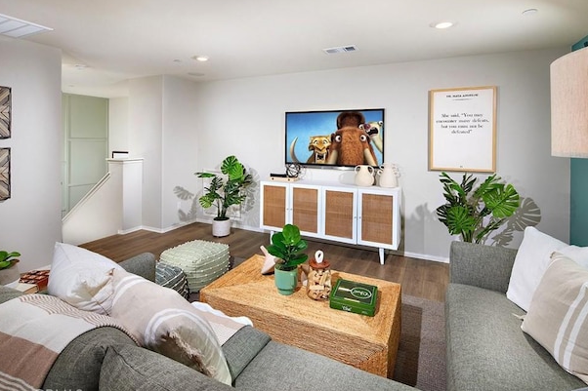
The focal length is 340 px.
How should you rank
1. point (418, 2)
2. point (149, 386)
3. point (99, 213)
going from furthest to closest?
point (99, 213)
point (418, 2)
point (149, 386)

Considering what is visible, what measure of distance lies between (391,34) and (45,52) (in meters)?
3.40

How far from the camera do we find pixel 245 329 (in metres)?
1.46

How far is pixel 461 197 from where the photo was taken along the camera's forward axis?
342cm

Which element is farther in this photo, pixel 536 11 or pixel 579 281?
pixel 536 11

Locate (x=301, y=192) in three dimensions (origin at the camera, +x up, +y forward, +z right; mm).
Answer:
(37, 4216, 92)

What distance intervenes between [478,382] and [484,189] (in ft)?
7.97

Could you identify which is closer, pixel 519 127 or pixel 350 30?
pixel 350 30

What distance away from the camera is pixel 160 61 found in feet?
13.3

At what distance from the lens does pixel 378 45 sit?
3317 mm

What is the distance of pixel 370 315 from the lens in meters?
1.79

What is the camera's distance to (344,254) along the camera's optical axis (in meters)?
4.08

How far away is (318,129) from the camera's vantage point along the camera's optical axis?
4.49 meters

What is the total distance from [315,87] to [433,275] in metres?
2.74

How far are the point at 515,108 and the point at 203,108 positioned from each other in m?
4.27

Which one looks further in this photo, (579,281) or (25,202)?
(25,202)

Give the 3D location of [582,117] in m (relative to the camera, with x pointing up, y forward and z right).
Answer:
(0.18, 0.79, 0.67)

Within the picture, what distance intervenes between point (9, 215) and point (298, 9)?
129 inches

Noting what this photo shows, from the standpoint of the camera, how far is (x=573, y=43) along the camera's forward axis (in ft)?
10.5

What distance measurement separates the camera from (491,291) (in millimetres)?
1998

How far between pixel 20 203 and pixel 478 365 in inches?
157

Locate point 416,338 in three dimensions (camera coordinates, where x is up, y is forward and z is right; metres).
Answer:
(-0.98, 2.29, 0.83)

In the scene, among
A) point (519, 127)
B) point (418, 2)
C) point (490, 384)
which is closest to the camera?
point (490, 384)
